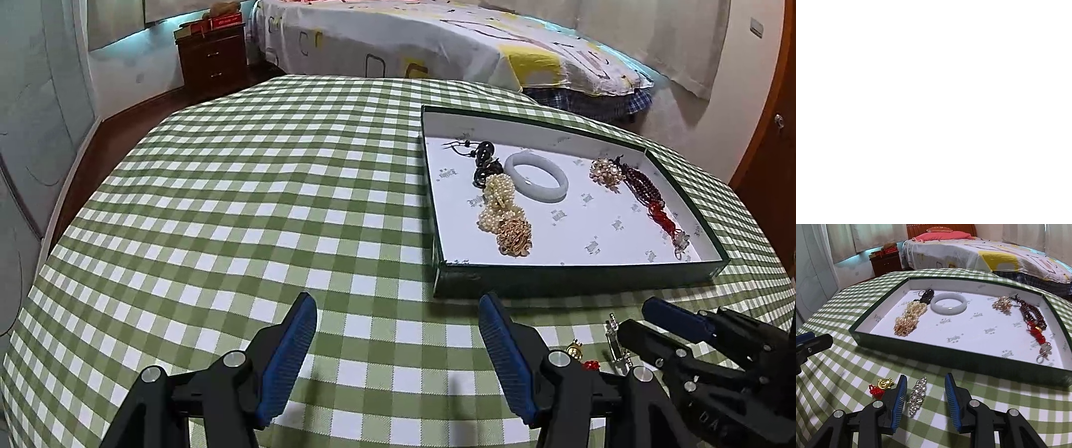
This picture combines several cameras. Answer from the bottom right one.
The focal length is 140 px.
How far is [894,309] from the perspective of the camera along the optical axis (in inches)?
10.40

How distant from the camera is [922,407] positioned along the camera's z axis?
0.397 ft

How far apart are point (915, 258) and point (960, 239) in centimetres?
83.1

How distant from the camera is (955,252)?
57.4 cm

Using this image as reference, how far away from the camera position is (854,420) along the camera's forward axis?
0.06 m

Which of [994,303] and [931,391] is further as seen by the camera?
[994,303]

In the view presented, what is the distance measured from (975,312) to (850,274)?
2596 millimetres

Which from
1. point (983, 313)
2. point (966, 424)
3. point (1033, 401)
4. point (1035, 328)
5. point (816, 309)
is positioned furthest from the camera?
point (816, 309)

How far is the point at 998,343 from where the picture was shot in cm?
17.3

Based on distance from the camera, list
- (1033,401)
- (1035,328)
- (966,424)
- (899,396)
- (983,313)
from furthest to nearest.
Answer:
(983,313) → (1035,328) → (1033,401) → (899,396) → (966,424)

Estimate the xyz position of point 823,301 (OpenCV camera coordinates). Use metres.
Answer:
(-1.527, -0.527, 1.360)

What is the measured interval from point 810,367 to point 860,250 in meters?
2.33

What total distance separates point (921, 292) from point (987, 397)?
0.879 feet

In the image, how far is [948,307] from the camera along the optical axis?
0.820ft

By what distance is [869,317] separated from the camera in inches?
8.37

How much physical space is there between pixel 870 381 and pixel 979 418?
0.14 meters

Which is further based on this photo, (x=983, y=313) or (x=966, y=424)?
(x=983, y=313)

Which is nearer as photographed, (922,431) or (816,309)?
(922,431)

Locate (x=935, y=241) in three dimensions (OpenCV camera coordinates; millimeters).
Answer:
(38, -1194, 1397)

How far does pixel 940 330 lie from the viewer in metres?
0.20

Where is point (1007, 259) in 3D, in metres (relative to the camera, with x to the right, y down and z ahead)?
(0.324, -0.337, 0.456)

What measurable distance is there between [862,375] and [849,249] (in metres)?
2.44

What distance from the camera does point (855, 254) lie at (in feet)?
5.50
